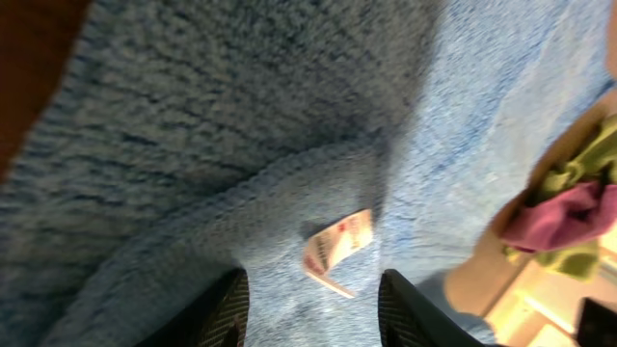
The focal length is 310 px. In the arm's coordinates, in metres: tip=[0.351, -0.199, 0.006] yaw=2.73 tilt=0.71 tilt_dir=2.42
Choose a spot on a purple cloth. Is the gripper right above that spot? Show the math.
Purple cloth: pixel (553, 226)
Where the gripper would land: (287, 261)
Offset right in the picture ≈ 0.335 m
Offset up in the picture ≈ -0.175 m, after correcting for the viewing angle (in raw pixels, the point is above the landing spot)
Picture right, in the arm's axes = (cos(yaw), sin(yaw)) = (cos(2.73), sin(2.73)) = (-0.916, 0.400)
Picture up, in the arm's axes = (-sin(yaw), cos(yaw)) = (-0.400, -0.916)
Move = offset right · picture right + offset up · picture up = 0.335 · (-0.916, 0.400) + (-0.175) · (-0.400, -0.916) = (-0.237, 0.294) m
New position = tip + move = (0.351, -0.199) + (-0.237, 0.294) = (0.114, 0.095) m
Length of the move = √((-0.237)² + 0.294²) = 0.378 m
Lined up (within 0.02 m)? 0.378 ≥ 0.02, so no
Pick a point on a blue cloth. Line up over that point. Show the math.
Blue cloth: pixel (252, 119)
Where the gripper would land: (287, 261)
Offset right in the picture ≈ -0.005 m
Offset up in the picture ≈ 0.051 m
Picture right, in the arm's axes = (cos(yaw), sin(yaw)) = (cos(2.73), sin(2.73)) = (-0.916, 0.400)
Picture up, in the arm's axes = (-sin(yaw), cos(yaw)) = (-0.400, -0.916)
Move = offset right · picture right + offset up · picture up = -0.005 · (-0.916, 0.400) + 0.051 · (-0.400, -0.916) = (-0.016, -0.049) m
New position = tip + move = (0.351, -0.199) + (-0.016, -0.049) = (0.335, -0.248) m
Length of the move = √((-0.016)² + (-0.049)²) = 0.052 m
Lined up to begin with (within 0.02 m)? 0.052 ≥ 0.02, so no
